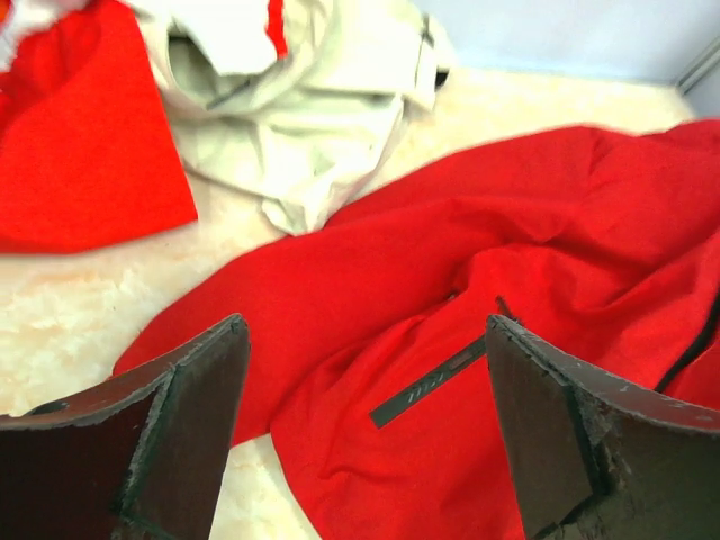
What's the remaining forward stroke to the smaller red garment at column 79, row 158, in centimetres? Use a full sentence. Projected onto the approach axis, the distance from the fingertips to the smaller red garment at column 79, row 158 comes to 23.2 centimetres.
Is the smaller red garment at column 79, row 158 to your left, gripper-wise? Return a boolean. true
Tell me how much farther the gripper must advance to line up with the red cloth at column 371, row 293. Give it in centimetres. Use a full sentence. In the pointing direction, the distance still to close between the jaws and the red cloth at column 371, row 293 is 17.9 centimetres.
